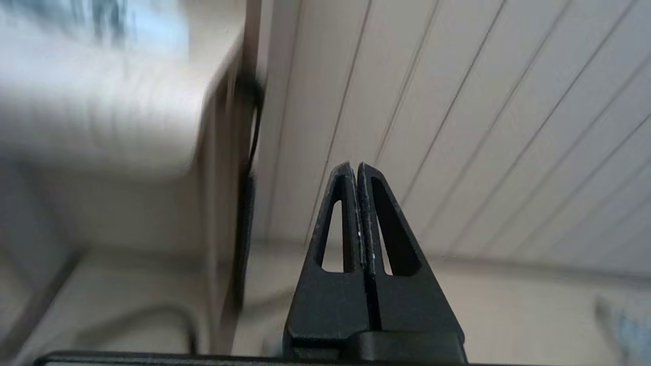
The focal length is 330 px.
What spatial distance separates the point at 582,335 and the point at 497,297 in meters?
0.284

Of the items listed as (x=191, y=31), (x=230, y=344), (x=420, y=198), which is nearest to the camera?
(x=191, y=31)

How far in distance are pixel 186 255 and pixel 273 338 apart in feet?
1.151

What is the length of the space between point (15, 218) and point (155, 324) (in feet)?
1.350

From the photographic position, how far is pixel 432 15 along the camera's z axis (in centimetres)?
62.3

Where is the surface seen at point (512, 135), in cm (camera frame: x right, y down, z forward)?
(46.2, -11.7, 81.9)

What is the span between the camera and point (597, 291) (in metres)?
1.212

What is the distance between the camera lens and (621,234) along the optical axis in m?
1.083

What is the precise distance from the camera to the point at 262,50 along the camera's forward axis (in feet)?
1.417

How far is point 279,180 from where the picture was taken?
2.986 feet

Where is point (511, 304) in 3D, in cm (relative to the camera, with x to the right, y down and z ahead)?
(62.8, 42.1, 111.9)

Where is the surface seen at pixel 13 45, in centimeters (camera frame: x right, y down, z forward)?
(-26.5, -11.5, 27.2)

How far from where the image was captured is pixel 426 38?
652 millimetres

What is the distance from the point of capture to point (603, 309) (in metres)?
1.159

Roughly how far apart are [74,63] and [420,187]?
0.827 m

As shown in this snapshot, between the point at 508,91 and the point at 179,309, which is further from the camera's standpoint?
the point at 179,309

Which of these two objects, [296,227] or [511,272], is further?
[511,272]

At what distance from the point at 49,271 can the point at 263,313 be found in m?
0.571

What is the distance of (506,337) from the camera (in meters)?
1.035

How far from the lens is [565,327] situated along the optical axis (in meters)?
1.092

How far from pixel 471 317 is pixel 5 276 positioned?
1.309 metres

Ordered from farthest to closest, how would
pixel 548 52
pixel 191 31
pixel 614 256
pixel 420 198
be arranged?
pixel 614 256 > pixel 420 198 > pixel 548 52 > pixel 191 31
